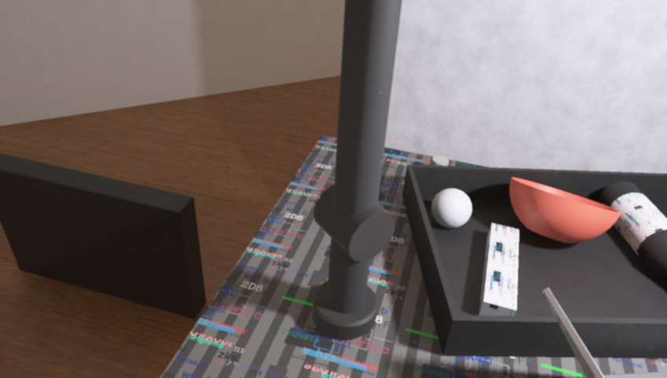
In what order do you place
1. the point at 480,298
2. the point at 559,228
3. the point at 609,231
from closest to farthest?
the point at 480,298
the point at 559,228
the point at 609,231

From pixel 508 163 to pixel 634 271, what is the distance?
0.67 metres

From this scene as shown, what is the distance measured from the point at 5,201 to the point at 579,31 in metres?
1.91

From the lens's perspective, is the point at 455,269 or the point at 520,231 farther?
the point at 520,231

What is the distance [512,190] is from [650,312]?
0.29 metres

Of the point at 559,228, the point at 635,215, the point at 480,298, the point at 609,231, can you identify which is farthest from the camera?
the point at 609,231

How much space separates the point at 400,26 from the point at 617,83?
590mm

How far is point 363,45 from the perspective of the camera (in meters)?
0.50

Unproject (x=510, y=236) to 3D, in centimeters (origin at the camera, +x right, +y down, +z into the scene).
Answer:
(31.5, 8.4, 88.3)

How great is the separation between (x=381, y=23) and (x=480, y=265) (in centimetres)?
52.7

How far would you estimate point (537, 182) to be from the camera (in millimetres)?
1021

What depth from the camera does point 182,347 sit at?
27.35 inches

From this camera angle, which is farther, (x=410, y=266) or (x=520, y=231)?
(x=520, y=231)

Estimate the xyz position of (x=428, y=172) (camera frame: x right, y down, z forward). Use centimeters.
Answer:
(19.0, -3.4, 99.8)

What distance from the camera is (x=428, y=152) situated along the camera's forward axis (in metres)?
1.57

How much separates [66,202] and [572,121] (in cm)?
161.5

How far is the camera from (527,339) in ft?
2.28

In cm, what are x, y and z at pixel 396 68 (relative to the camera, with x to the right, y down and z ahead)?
(18.2, -35.2, 145.2)

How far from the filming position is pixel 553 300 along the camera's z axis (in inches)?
21.99

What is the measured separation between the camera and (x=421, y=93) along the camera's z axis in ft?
4.82

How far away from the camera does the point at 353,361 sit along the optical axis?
693 millimetres

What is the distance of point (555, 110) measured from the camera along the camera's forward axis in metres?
1.39
